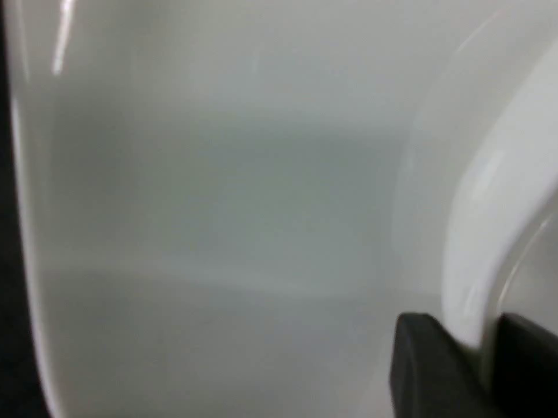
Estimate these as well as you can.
[request] how far behind the spot at (322, 65), depth-wise, is the spot at (232, 366), in centimetres? Reply in plain English.
[reply] The spot at (232, 366) is 2.4 cm farther back.
[request] Can you tell how far the spot at (106, 235) is from the camera, in centimetres? Reply in plain English.
[reply] The camera is 13.9 cm from the spot at (106, 235).
[request] What's the depth to the spot at (42, 115), in centimetres? Reply in plain English.
[reply] Close to 12.7 cm.
[request] Along the viewing direction, how far away is the spot at (32, 166), in centimetres? Reply in plain English.
[reply] Maybe 13.1 cm.
[request] Please report the distance between the lens and the spot at (35, 125). In centimetres, please. Reply in plain English.
[reply] That's 12.7 cm.
[request] Distance from camera to the spot at (296, 200): does it exceed 6.8 cm?
[reply] yep
